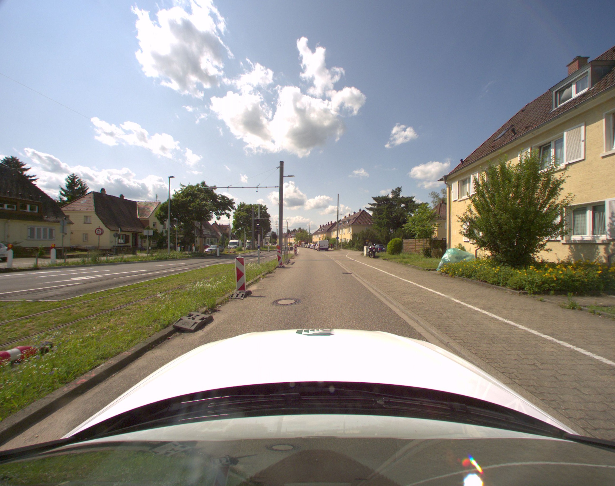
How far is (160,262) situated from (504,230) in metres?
25.6

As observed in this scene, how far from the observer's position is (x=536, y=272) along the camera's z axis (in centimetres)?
699

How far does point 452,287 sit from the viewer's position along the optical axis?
765 cm

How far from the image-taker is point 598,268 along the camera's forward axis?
6.95 m

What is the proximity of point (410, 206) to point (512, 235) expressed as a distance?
149 feet

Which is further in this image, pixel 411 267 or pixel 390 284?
pixel 411 267

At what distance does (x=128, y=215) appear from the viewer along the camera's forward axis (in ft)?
131

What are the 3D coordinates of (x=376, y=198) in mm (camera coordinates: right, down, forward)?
(15450, -10110, 55215)

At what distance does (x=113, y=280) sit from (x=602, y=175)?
19708mm

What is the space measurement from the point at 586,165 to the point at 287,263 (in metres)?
16.5

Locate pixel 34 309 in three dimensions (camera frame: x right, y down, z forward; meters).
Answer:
(-7.13, 1.73, 5.91)

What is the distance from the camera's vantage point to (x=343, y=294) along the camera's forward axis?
6927 mm

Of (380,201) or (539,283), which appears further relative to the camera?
(380,201)

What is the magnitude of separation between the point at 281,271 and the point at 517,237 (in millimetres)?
10495

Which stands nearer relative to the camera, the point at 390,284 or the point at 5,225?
the point at 390,284

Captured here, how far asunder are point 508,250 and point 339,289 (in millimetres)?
6198

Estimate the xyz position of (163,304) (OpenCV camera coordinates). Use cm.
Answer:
(-405, 169, 627)

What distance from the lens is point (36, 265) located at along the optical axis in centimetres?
1702

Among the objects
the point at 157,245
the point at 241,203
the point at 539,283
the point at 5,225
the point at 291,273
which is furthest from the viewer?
the point at 241,203

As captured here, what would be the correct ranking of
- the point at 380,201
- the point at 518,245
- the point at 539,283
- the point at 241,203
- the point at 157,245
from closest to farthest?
the point at 539,283 → the point at 518,245 → the point at 157,245 → the point at 380,201 → the point at 241,203

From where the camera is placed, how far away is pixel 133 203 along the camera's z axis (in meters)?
43.9

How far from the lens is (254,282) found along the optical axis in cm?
947

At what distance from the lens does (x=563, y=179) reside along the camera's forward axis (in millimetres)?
7533
